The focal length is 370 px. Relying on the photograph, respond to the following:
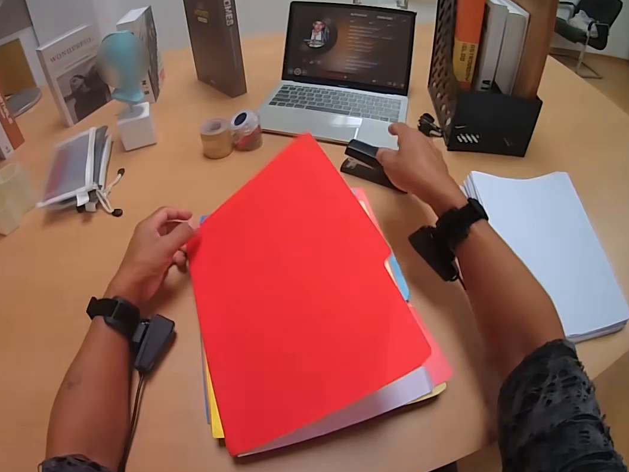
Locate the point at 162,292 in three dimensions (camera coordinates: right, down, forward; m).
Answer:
(-0.199, 0.079, 0.453)

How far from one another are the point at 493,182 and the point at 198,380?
50.7 cm

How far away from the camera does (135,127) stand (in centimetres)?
62.4

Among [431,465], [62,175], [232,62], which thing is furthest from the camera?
[232,62]

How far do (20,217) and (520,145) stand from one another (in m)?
0.964

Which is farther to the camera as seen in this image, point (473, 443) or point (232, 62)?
point (232, 62)

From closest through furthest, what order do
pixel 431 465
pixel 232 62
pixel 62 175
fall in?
pixel 431 465 → pixel 62 175 → pixel 232 62

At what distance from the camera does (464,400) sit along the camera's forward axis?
1.180 ft

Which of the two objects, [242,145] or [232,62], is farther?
[232,62]

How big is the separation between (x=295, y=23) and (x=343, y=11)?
0.390 feet

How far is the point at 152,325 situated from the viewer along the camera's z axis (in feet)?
1.259

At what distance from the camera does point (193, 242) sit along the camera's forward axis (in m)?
0.467

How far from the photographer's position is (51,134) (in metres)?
0.714

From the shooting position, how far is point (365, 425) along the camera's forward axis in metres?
0.345

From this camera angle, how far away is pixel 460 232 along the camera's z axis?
0.372 m

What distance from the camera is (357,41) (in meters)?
0.752

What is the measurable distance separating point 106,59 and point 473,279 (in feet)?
2.548

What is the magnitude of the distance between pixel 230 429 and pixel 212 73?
76.7 cm

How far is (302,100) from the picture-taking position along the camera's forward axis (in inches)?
29.44

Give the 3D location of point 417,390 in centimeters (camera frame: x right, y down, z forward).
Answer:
(10.7, 15.7, 33.9)

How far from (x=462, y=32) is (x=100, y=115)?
818 millimetres

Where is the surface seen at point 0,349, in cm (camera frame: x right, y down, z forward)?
(-42.6, 17.5, 35.3)
